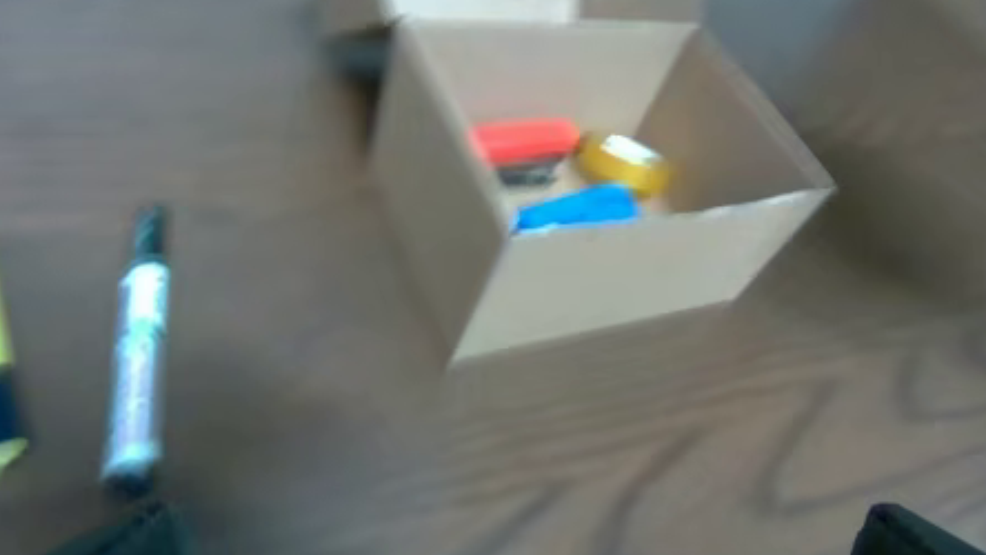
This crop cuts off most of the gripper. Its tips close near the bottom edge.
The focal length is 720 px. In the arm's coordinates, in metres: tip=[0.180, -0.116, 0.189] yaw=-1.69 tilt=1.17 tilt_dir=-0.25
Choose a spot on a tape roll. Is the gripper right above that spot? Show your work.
Tape roll: pixel (614, 160)
Where the gripper would land: below the picture
Error right in the picture ≈ 0.116 m
Error up in the picture ≈ 0.306 m
Picture right, in the arm's axes = (cos(yaw), sin(yaw)) = (cos(-1.69), sin(-1.69)) = (-0.119, -0.993)
Picture up, in the arm's axes = (-sin(yaw), cos(yaw)) = (0.993, -0.119)
Move = error right * picture right + error up * picture up = 0.116 * (-0.119, -0.993) + 0.306 * (0.993, -0.119) = (0.290, -0.152) m
Goal = tip + move = (0.180, -0.116) + (0.290, -0.152) = (0.470, -0.268) m
Distance to move = sqrt(0.290^2 + (-0.152)^2) = 0.327 m
Lined up (within 0.02 m)? 0.327 >= 0.02, so no
